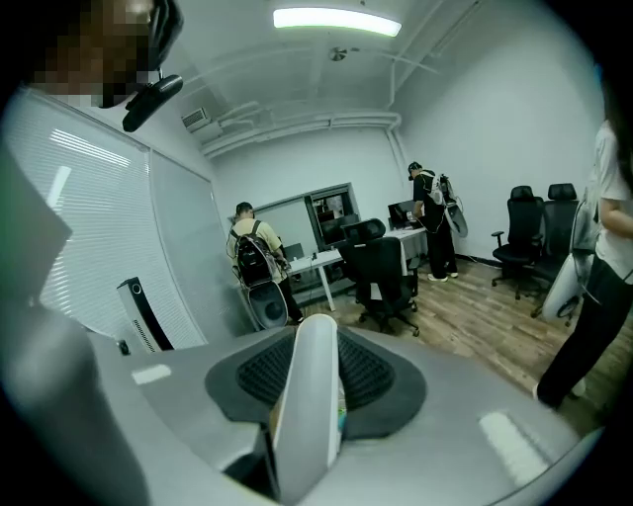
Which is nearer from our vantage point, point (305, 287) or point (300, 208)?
point (300, 208)

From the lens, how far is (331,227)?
90.31 inches

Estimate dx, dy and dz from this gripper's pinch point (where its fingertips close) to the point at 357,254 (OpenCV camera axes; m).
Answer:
(0.331, -0.052, 1.021)

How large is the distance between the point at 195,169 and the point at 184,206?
2.245 feet

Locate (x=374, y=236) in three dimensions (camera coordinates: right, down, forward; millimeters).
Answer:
(413, -124, 1004)

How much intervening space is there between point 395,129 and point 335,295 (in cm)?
350.1

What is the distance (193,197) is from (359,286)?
7.009 ft

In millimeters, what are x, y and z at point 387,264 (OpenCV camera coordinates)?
(520, 73, 1023)

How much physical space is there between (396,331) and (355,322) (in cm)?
49.4

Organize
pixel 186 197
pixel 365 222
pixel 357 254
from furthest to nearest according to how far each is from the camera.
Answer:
pixel 186 197 → pixel 357 254 → pixel 365 222

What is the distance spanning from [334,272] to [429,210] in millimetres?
2011

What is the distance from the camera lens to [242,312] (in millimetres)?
1947

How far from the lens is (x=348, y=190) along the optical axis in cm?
259.3

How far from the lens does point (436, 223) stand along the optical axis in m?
1.70

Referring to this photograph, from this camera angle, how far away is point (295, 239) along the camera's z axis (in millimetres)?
2670

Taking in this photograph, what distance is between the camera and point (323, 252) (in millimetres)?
2400

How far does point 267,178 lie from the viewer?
2322 millimetres

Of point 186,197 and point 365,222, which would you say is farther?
point 186,197

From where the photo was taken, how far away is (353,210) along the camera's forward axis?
105.87 inches

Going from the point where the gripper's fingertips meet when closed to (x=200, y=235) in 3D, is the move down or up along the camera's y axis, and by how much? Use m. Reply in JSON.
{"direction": "up", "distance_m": 0.270}

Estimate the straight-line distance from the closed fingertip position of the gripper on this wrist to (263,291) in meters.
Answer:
1.43

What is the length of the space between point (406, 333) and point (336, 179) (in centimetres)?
247.0

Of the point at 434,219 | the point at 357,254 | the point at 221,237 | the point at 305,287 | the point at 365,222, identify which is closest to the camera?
the point at 365,222

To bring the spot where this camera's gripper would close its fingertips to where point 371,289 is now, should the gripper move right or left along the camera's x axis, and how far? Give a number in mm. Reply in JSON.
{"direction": "right", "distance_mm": 483}

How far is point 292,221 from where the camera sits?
260.7 cm

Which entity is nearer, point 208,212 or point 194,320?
point 194,320

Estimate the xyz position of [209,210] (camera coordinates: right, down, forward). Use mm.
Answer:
(-1472, -603, 1786)
